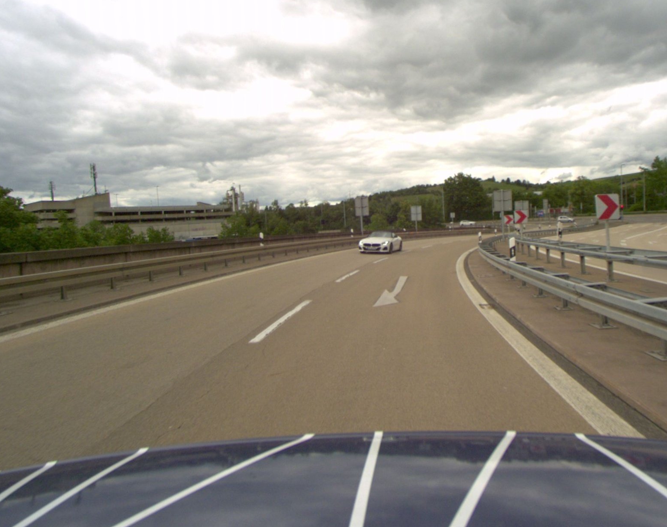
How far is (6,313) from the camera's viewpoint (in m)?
8.35

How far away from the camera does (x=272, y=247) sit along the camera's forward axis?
1782 cm

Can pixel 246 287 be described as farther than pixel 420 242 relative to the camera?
No

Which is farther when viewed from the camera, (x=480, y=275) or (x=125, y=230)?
(x=125, y=230)

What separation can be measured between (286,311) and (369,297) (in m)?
2.35

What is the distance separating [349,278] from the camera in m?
12.8

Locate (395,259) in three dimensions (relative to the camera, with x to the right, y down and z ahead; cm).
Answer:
(310, -19, 1863)

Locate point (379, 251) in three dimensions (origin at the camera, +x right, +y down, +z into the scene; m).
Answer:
(2.70, -0.71, 21.74)

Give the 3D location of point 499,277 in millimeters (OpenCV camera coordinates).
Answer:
(5022, 443, 11293)

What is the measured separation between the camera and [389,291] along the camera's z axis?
34.3 ft

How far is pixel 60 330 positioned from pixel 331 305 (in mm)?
4719

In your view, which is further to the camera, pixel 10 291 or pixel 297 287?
pixel 297 287

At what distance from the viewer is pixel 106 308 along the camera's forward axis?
8752 millimetres

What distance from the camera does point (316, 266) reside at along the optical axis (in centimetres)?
1662

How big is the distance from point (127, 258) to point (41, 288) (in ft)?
13.2

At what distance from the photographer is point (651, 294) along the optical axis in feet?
19.6

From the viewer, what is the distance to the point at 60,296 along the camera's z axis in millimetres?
9956

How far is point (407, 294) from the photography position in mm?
9593

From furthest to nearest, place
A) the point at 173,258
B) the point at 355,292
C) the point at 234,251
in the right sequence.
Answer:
the point at 234,251
the point at 173,258
the point at 355,292

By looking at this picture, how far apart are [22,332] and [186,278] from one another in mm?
6005

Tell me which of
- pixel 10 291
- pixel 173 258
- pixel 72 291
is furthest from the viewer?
pixel 173 258

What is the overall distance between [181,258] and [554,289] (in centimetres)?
999

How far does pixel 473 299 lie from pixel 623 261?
3.07 m
